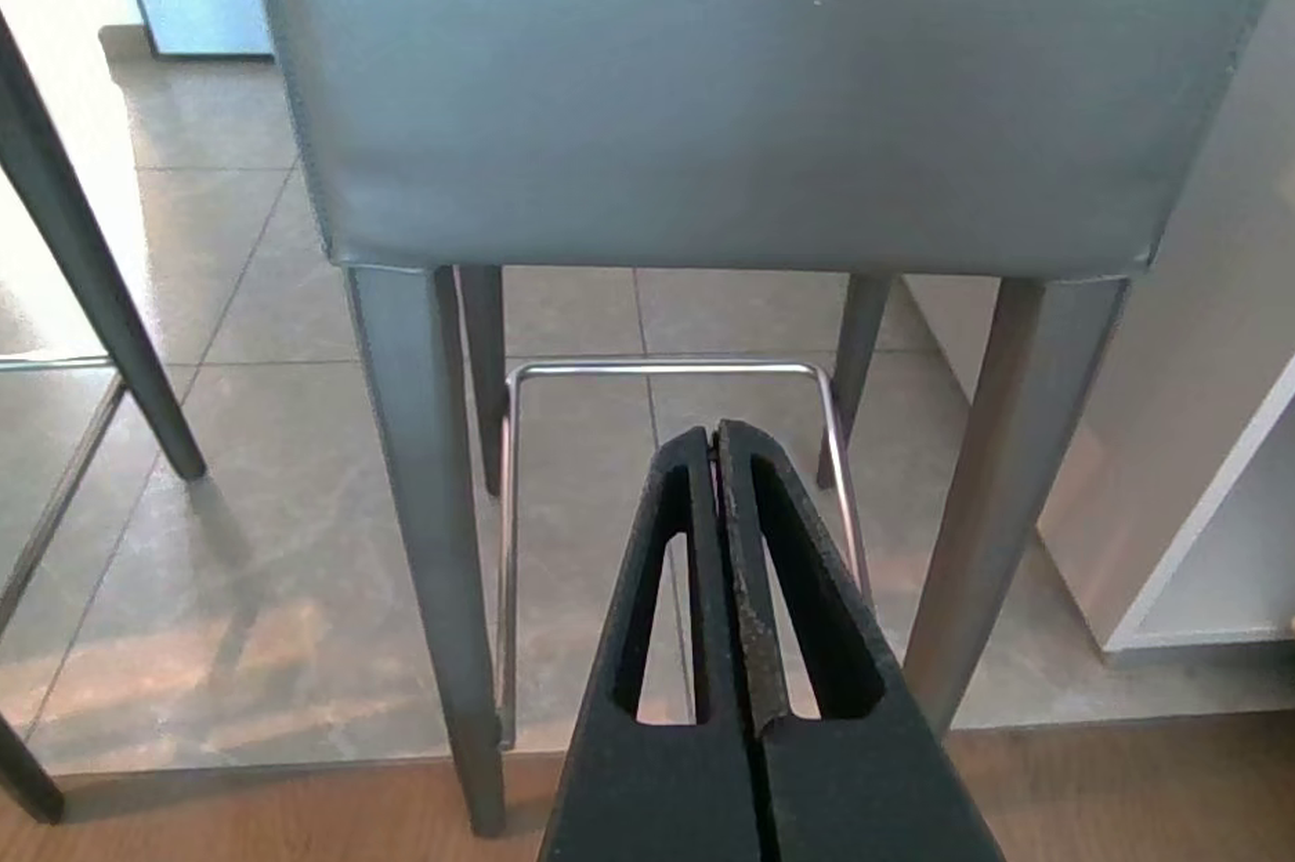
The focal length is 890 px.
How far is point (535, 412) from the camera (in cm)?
119.3
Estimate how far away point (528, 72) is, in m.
0.350
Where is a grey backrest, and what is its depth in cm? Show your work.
Location: (878, 129)
Edges: (297, 132), (1203, 132)
Apparent size = 1203 - 297 = 906 px
Real size ≈ 38.1 cm
Depth = focal length × real size / apparent size = 890 × 38.1 / 906 = 37.4 cm
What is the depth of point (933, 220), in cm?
39.9
